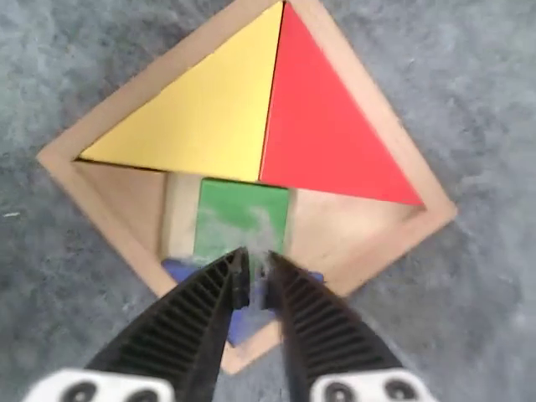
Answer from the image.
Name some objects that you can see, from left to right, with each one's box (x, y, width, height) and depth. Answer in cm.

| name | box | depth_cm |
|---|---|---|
| wooden puzzle tray | [38, 0, 418, 296] | 14.8 |
| yellow triangle block | [80, 2, 202, 179] | 14.7 |
| green square block | [193, 178, 96, 87] | 15.3 |
| red triangle block | [260, 3, 162, 201] | 15.2 |

